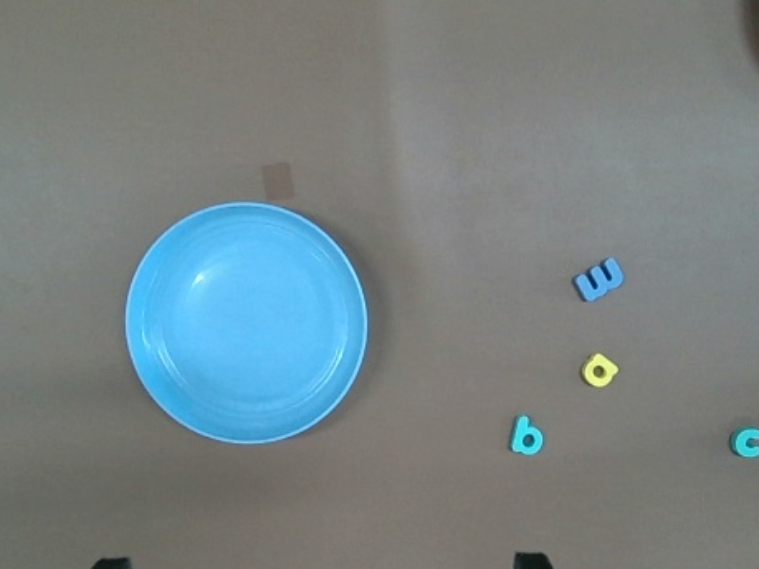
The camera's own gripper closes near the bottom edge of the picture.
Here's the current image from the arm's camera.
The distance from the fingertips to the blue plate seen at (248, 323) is 0.39 metres.
